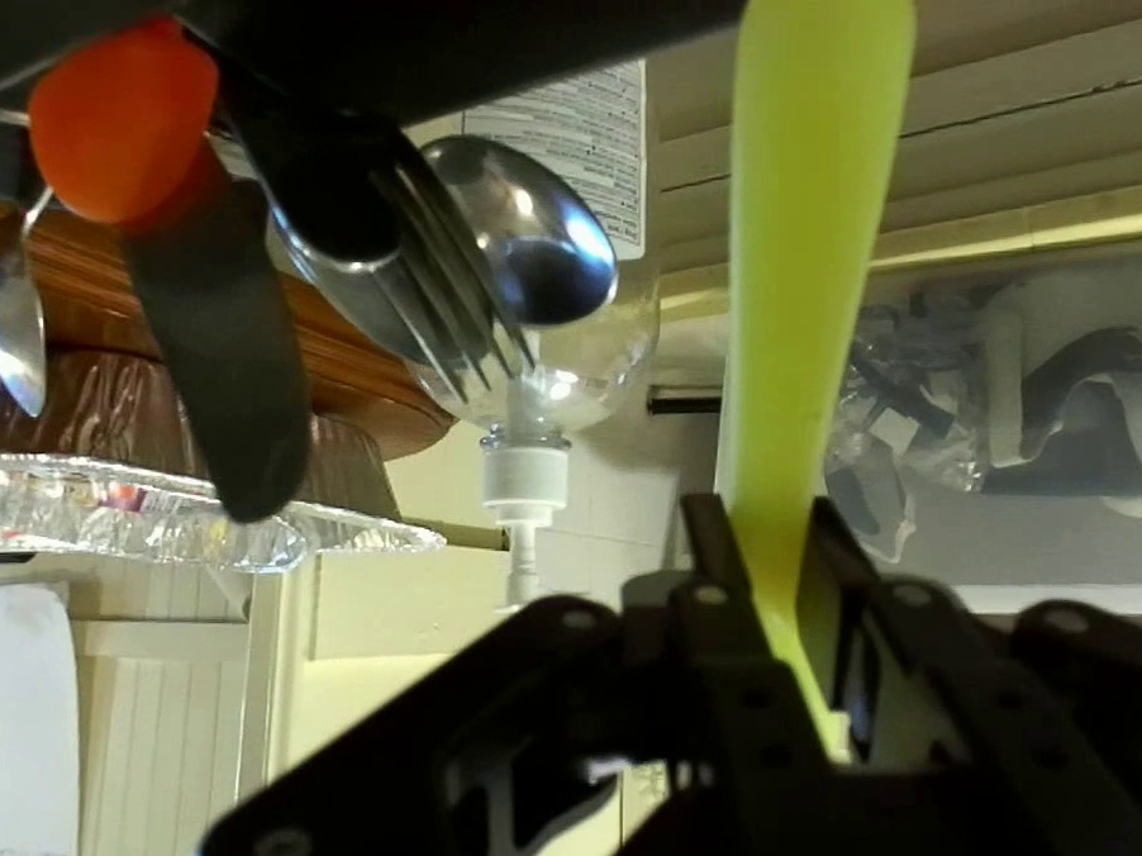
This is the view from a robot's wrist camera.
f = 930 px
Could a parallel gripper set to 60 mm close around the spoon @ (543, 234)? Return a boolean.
True

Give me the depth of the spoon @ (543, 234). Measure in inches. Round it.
Approximately 8 in

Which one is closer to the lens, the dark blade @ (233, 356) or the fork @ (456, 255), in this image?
The dark blade

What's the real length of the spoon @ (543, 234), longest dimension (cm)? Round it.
Approximately 5 cm

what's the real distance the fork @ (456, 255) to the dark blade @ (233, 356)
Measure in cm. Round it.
Approximately 7 cm

